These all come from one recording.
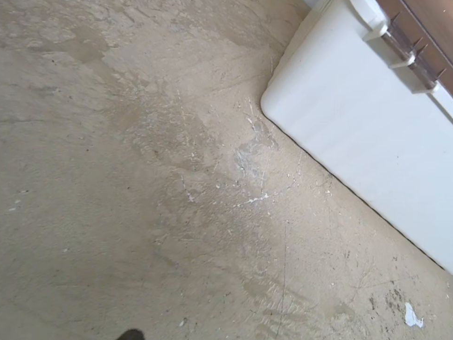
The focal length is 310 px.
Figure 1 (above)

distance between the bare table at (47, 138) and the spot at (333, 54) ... 18 cm
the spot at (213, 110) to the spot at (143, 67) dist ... 6 cm
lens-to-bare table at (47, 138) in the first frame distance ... 20 cm
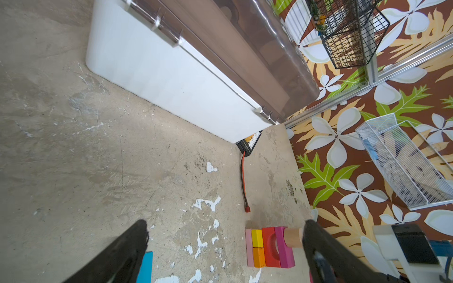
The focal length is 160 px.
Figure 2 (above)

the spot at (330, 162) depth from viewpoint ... 72 cm
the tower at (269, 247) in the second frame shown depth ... 30 cm
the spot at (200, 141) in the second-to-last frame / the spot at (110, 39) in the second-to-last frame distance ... 9 cm
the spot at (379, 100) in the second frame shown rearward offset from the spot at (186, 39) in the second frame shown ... 48 cm
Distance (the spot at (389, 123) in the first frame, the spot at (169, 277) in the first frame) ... 19 cm
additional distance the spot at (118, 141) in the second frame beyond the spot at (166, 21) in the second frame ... 5 cm
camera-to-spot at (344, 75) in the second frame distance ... 65 cm
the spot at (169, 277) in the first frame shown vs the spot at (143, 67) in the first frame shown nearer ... the spot at (169, 277) in the first frame shown
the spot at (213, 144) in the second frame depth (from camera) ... 36 cm
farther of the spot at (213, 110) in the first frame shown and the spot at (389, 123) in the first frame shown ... the spot at (213, 110) in the first frame shown
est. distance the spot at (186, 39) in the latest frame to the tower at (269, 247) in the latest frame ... 35 cm
